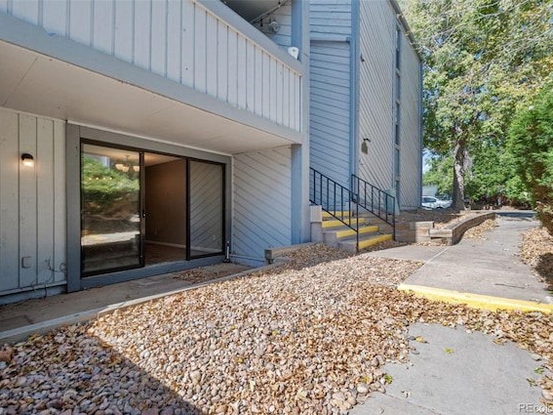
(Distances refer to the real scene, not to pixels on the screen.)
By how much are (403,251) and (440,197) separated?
3002 centimetres

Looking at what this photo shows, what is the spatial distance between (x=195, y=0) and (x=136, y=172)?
273 centimetres

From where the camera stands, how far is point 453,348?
2321 mm

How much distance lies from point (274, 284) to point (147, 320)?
4.85 ft

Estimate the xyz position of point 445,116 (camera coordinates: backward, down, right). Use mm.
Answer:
(-13750, -4193, 7800)

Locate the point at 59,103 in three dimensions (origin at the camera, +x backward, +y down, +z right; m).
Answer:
(-3.45, -1.25, -2.61)

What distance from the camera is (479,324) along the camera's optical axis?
2.64 metres

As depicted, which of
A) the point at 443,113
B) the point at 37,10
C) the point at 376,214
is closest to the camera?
the point at 37,10

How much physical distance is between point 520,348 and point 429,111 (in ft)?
51.7

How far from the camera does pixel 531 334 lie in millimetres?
2446

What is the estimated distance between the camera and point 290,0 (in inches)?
224

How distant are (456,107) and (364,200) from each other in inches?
312

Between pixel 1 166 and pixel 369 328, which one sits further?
pixel 1 166

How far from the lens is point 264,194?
246 inches

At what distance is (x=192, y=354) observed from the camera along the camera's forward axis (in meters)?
2.09

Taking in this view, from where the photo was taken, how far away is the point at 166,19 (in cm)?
341

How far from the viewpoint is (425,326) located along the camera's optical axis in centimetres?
266

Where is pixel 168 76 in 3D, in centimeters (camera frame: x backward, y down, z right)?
(-346, -156, -129)

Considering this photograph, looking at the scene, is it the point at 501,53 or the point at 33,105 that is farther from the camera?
the point at 501,53

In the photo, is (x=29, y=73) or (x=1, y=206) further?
(x=1, y=206)

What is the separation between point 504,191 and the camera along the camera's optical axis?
2155cm

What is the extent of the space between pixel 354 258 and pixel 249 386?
3.59m

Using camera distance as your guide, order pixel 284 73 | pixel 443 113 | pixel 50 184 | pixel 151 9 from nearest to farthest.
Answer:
pixel 151 9
pixel 50 184
pixel 284 73
pixel 443 113
